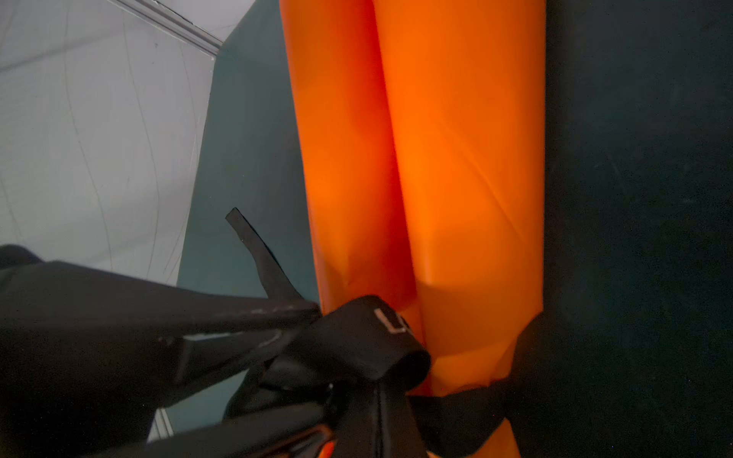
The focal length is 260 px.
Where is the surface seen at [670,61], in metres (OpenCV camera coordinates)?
(0.113, -0.058, 0.098)

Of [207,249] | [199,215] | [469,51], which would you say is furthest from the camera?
[199,215]

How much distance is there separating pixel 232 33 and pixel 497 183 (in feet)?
2.327

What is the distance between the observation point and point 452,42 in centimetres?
8.2

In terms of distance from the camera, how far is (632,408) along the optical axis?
0.298 ft

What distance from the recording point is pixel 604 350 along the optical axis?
9.8cm

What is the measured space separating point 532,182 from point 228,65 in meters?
0.668

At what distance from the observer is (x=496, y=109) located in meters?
0.086

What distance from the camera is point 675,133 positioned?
0.094 m

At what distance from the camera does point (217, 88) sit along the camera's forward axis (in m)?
0.583

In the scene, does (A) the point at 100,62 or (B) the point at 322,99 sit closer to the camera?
(B) the point at 322,99

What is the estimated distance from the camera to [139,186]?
538 mm

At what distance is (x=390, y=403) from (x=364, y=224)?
0.057 meters

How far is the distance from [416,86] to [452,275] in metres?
0.061

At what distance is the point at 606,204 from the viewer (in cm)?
10.4

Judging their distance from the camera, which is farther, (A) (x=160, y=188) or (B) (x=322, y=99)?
(A) (x=160, y=188)

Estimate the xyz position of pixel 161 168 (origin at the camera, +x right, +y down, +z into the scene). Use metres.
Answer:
(-0.466, -0.114, 0.561)
